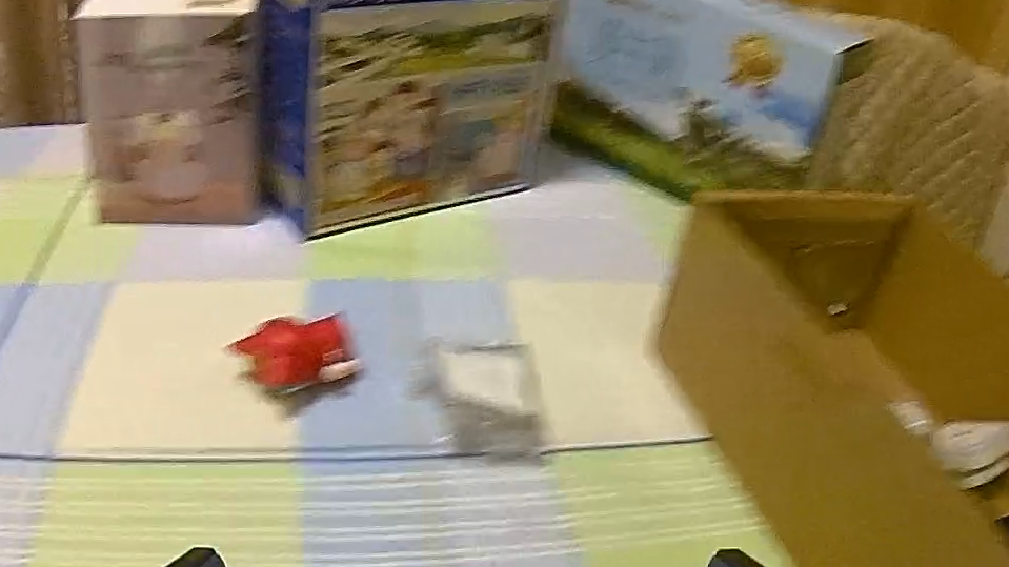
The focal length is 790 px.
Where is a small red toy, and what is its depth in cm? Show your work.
Location: (296, 351)
Endpoints: (246, 366), (351, 339)
Apparent size = √((351 - 246)² + (366 - 339)²) = 108 px
Real size ≈ 6.6 cm
Depth = focal length · real size / apparent size = 790 · 6.6 / 108 = 48.3 cm
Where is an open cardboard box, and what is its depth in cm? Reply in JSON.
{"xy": [795, 376], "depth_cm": 39.2}
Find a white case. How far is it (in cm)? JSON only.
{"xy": [976, 441], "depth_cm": 42.9}
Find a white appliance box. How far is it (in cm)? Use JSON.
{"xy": [175, 97], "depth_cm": 51.8}
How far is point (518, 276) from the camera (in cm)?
59.6
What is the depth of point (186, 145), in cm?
54.7
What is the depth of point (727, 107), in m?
0.646
